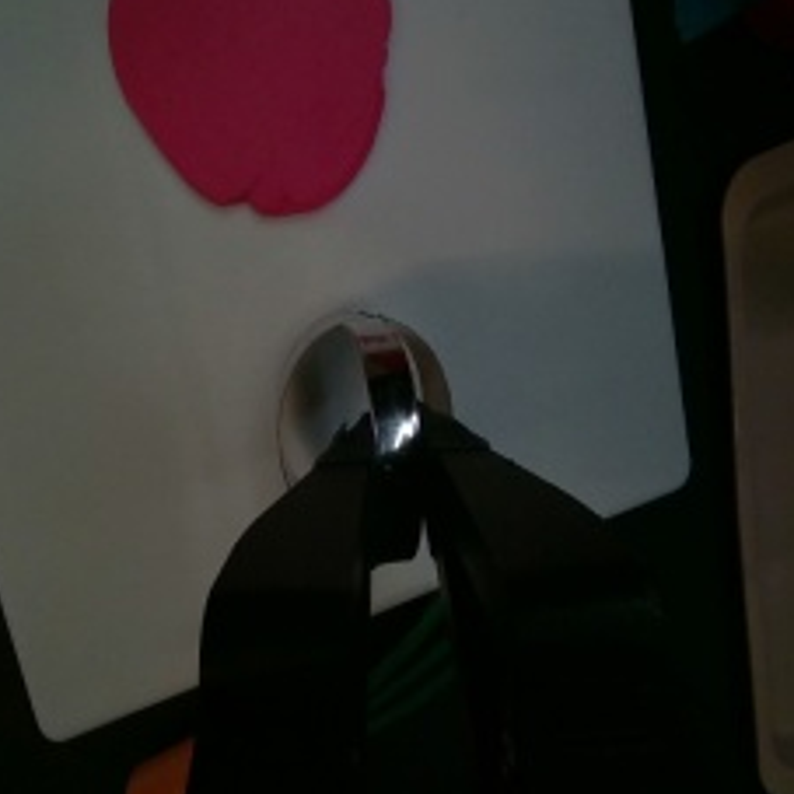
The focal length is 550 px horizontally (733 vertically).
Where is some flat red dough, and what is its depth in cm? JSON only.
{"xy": [253, 64], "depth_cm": 19.3}
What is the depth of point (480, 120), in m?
0.21
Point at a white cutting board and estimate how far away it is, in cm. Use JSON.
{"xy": [131, 456], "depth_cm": 19.8}
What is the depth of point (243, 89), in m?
0.19
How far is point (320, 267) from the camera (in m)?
0.20
